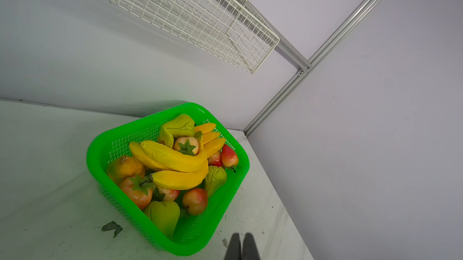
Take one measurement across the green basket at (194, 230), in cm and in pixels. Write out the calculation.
Real size ≈ 26.4 cm
Opposite edges: (127, 123), (220, 219)
Size in the image = √((220 - 127)² + (219 - 123)²) = 134 px
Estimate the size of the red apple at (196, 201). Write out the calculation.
Real size ≈ 5.8 cm
Opposite edges: (182, 201), (207, 201)
Size in the image = 207 - 182 = 25 px
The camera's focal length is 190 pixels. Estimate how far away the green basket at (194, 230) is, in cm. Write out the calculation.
Depth = focal length × real size / size in the image = 190 × 26.4 / 134 = 37.4 cm
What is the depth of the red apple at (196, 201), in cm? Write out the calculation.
Depth = focal length × real size / size in the image = 190 × 5.8 / 25 = 44.1 cm
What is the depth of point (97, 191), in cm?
37.0
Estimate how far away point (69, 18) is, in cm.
33.6
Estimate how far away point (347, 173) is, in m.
0.69
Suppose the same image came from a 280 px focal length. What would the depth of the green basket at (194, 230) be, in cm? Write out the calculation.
Depth = focal length × real size / size in the image = 280 × 26.4 / 134 = 55.2 cm
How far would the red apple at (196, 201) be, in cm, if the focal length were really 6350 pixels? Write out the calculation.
Depth = focal length × real size / size in the image = 6350 × 5.8 / 25 = 1473.2 cm
